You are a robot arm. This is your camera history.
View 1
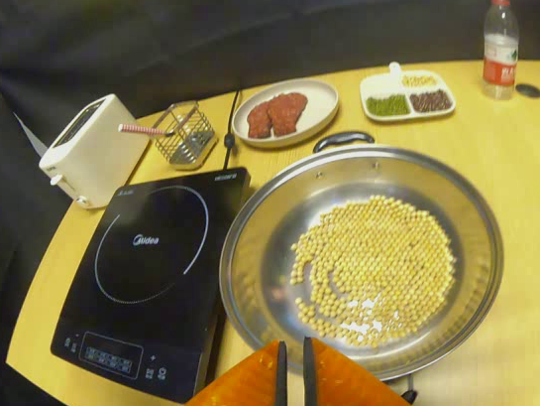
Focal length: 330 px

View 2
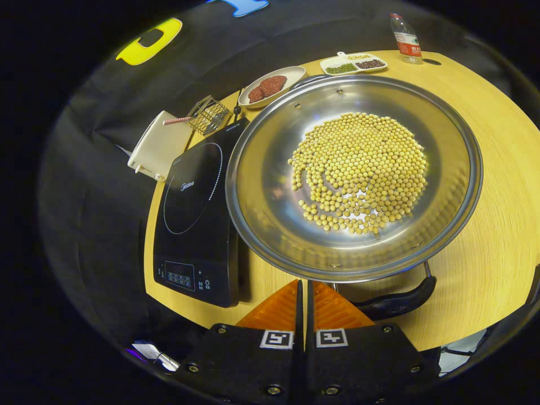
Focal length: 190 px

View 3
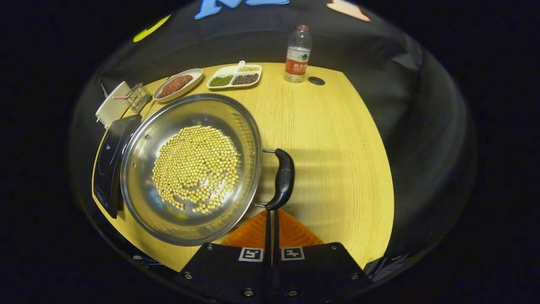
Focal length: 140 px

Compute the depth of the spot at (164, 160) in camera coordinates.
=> around 20.8cm
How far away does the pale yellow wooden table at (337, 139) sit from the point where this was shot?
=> around 24.7cm
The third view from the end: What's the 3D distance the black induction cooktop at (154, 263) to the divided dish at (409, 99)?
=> around 49.9cm
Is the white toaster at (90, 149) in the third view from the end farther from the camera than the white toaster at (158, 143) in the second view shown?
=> yes
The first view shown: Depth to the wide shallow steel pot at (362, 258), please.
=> around 31.8cm
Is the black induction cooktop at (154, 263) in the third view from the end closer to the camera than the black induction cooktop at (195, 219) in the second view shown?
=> no
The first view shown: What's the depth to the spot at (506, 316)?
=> around 23.6cm
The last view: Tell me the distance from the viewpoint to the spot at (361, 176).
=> around 20.9cm
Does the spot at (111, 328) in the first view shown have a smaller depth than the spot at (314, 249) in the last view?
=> no
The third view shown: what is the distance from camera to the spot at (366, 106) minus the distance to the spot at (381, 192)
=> around 11.9cm
